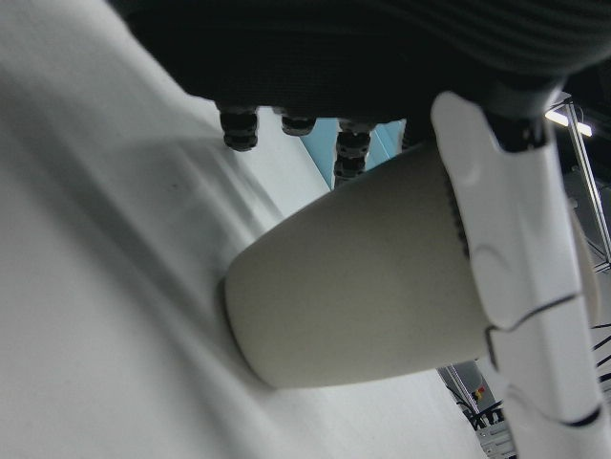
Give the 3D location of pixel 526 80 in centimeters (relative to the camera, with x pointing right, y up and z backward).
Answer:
(3.3, 2.2, -6.6)

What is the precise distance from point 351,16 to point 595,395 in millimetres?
90

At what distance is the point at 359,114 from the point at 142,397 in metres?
0.081

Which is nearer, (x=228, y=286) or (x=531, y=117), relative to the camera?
(x=531, y=117)

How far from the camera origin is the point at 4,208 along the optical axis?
91 millimetres

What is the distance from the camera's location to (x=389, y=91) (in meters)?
0.089

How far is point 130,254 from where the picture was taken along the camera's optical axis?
12.2 centimetres

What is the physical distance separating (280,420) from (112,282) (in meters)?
0.081

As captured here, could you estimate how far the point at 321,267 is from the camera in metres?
0.125

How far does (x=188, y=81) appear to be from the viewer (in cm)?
9.1

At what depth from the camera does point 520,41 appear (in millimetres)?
61

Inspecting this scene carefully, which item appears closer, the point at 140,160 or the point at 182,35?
the point at 182,35

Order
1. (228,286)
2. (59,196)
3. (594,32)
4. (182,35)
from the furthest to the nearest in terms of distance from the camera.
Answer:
(228,286)
(59,196)
(182,35)
(594,32)

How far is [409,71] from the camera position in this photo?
0.272 ft

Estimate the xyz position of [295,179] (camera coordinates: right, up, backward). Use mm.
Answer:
(-11, 44, -404)

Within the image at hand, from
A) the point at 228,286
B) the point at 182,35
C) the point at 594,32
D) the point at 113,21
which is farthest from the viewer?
the point at 113,21

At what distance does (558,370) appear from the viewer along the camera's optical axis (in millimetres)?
88

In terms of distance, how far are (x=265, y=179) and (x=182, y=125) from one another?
0.337ft

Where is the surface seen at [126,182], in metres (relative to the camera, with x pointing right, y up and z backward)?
(-0.057, 0.014, -0.139)

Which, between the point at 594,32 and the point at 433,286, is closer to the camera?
the point at 594,32

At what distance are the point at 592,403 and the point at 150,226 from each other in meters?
0.125

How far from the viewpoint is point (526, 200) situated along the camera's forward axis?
76 millimetres

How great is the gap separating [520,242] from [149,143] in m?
0.135
